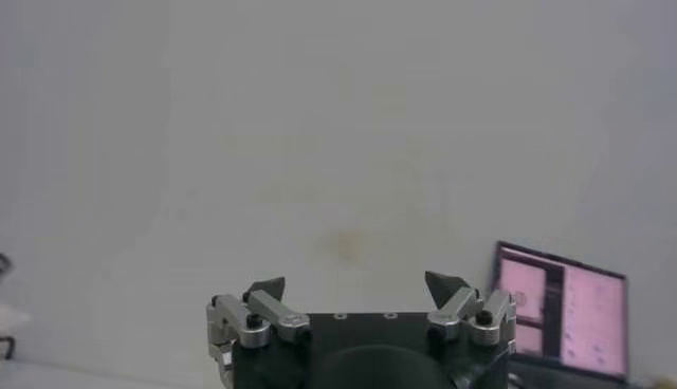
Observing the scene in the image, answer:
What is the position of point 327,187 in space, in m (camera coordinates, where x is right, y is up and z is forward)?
(-0.028, 0.026, 0.697)

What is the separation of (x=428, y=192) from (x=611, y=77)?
0.578 m

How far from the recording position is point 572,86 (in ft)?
2.730

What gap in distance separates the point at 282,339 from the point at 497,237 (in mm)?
712

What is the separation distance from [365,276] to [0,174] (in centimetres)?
68.4

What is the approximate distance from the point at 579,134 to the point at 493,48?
0.292 m

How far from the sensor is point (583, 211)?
2.650ft

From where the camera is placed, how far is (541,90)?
0.814 metres

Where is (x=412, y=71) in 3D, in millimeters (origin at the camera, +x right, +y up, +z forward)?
(154, 281, 756)

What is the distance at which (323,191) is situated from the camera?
69.5 cm

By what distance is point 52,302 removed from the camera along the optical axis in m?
0.597

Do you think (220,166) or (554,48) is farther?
(554,48)

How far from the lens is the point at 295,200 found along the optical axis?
68.4cm

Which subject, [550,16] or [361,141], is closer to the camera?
[361,141]

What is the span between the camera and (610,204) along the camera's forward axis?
0.823m

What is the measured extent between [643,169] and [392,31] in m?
0.704

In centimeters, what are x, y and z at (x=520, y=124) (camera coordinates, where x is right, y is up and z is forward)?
(41.3, 17.6, 79.6)

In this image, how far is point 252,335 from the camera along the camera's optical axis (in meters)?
0.144

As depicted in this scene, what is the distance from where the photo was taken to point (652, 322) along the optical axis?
0.815 m

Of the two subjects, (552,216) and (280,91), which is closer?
(280,91)

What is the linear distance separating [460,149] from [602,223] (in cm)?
39.6
